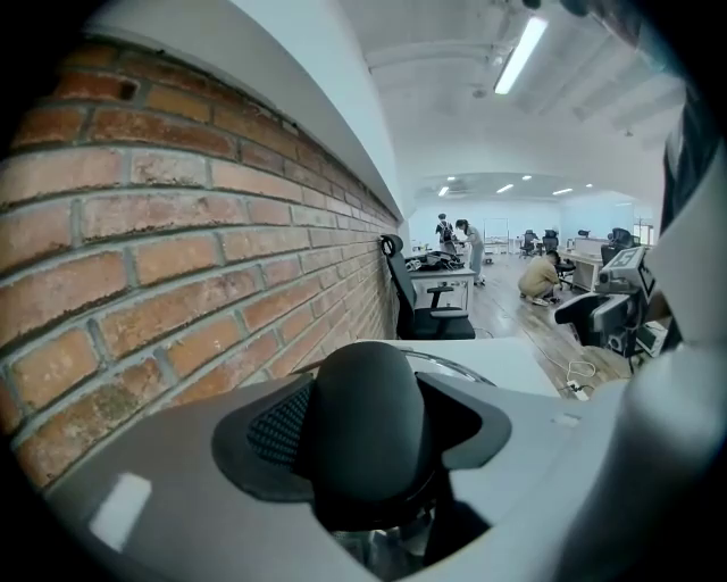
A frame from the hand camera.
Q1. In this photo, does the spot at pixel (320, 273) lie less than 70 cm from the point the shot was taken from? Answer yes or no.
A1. Yes

